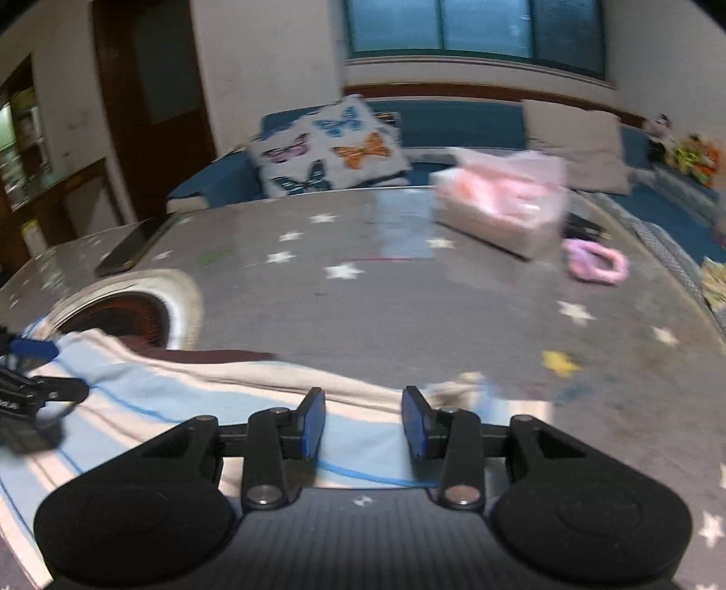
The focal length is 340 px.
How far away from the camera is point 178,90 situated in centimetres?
169.4

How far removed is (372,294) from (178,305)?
18.2cm

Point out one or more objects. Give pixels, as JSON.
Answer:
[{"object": "pink hair tie", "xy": [595, 263]}]

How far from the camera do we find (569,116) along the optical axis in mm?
1259

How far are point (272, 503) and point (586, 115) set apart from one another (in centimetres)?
198.2

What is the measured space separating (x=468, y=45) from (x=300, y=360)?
2666 millimetres

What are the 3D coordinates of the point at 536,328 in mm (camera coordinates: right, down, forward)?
(122, 10, 215)

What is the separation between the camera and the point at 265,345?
22.9 cm

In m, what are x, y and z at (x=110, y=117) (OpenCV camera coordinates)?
(-1.750, -1.366, 1.548)

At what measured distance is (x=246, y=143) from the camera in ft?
4.964

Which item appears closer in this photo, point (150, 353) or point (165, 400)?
point (165, 400)

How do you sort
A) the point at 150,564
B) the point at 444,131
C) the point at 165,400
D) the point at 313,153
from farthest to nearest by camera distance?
the point at 444,131 → the point at 313,153 → the point at 165,400 → the point at 150,564

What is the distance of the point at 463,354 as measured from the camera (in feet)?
0.677

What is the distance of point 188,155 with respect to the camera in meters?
1.910

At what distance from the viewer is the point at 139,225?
1.517ft

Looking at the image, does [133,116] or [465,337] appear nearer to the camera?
[465,337]

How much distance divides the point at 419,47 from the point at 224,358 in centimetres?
260.4

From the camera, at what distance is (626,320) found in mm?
208
